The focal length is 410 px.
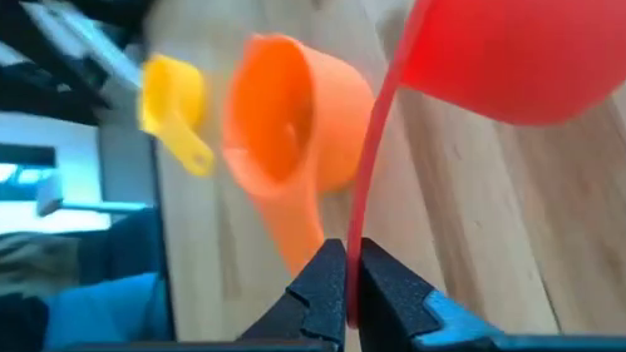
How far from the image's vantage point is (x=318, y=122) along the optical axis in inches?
7.27

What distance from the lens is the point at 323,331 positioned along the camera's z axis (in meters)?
0.060

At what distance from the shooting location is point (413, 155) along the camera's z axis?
21.0cm

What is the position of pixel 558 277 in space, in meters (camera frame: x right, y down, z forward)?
(0.096, 0.040, 0.158)

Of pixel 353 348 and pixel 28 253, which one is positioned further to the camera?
pixel 28 253

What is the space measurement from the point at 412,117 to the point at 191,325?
0.298 m

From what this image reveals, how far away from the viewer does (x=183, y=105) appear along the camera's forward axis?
0.353m

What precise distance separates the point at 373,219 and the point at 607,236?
0.110 metres

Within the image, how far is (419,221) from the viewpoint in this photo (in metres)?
0.206

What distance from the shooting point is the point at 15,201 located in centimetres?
298.9

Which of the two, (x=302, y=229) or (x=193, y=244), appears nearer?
(x=302, y=229)

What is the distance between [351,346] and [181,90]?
0.249 meters

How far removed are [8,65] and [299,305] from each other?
0.648 feet

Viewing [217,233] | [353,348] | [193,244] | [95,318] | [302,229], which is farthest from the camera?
[95,318]

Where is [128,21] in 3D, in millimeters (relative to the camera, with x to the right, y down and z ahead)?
(-224, -187, 495)

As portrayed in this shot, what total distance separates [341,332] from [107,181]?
3.565 meters

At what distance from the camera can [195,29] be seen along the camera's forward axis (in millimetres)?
402

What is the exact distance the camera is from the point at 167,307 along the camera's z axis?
1.407 feet

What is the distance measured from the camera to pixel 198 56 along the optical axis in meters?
0.393

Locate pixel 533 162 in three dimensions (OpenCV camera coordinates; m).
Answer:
(0.091, -0.006, 0.167)

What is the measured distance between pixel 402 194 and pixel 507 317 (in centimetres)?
7.5

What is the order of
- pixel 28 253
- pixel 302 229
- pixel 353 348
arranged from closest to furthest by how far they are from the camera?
1. pixel 302 229
2. pixel 353 348
3. pixel 28 253
